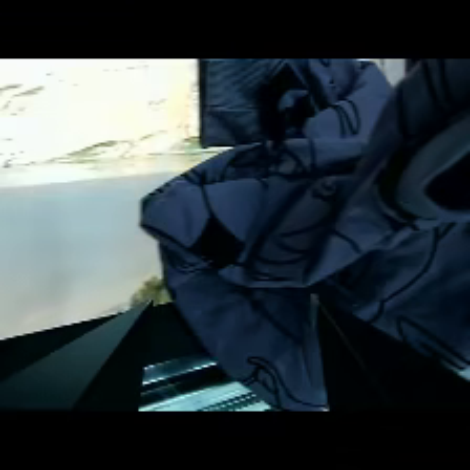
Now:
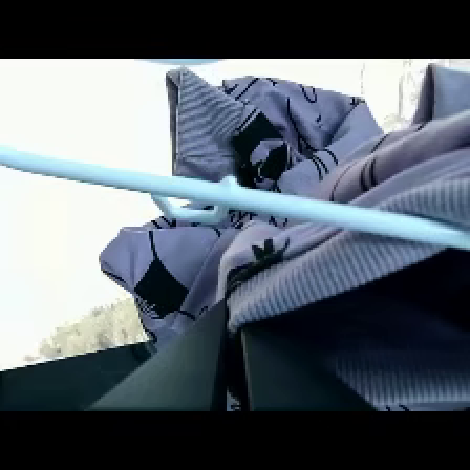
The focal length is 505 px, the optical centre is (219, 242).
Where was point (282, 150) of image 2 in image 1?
[306, 99]
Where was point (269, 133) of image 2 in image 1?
[294, 84]
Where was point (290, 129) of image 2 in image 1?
[307, 88]
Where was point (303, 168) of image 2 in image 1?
[325, 116]
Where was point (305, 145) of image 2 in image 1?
[321, 102]
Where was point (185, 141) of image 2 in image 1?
[216, 93]
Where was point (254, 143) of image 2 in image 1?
[280, 93]
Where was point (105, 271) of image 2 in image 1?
[144, 221]
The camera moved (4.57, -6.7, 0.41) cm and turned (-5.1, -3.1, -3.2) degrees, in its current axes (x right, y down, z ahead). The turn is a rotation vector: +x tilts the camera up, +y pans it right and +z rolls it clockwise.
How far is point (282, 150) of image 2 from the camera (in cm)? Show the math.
Same point in image 1: (306, 99)
Lens distortion: small
Without the rotation = (306, 99) rotated by (5.1, 3.1, 3.2) degrees = (347, 53)
Parallax in y = 53 - 150 = -97 px
Pixels from centre = 53 - 242 = -189 px
Depth = (focal length * move down - pixels from centre * move ahead) / parallax = (505 * (-6.7) - (-189) * 0.41) / (-97) = (-3383.5 - (-77.49)) / (-97) = -3306.01 / (-97) = 34.1 cm
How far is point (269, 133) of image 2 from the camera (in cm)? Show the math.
Same point in image 1: (294, 84)
Lens distortion: small
Without the rotation = (294, 84) rotated by (5.1, 3.1, 3.2) degrees = (336, 37)
Parallax in y = 37 - 133 = -96 px
Pixels from centre = 37 - 242 = -205 px
Depth = (focal length * move down - pixels from centre * move ahead) / parallax = (505 * (-6.7) - (-205) * 0.41) / (-96) = (-3383.5 - (-84.05)) / (-96) = -3299.45 / (-96) = 34.4 cm
